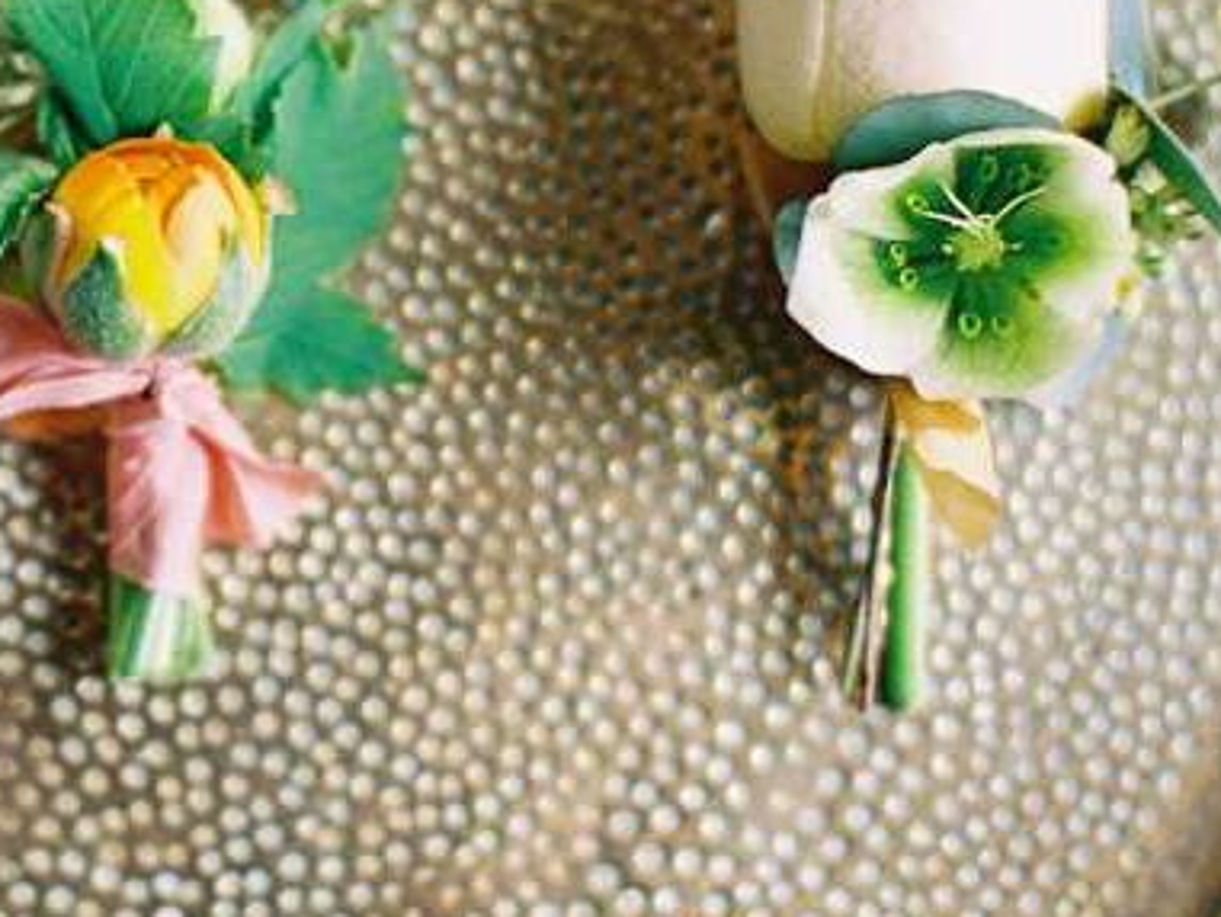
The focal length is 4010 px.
the green hellebore flower located at (969, 264) distance to camera - 0.495 m
sensor-to-pink silk ribbon located at (139, 421) distance - 0.506 m
line length the boutonniere located at (168, 229) to the green hellebore flower located at (969, 264) - 0.100 m
Distance (the pink silk ribbon located at (139, 421), point (132, 726)) - 0.043 m
the boutonniere located at (168, 229) camera depth - 0.482 m
point (139, 713) distance from point (1017, 764) - 0.116 m
point (139, 713) depth (from camera) - 0.523 m
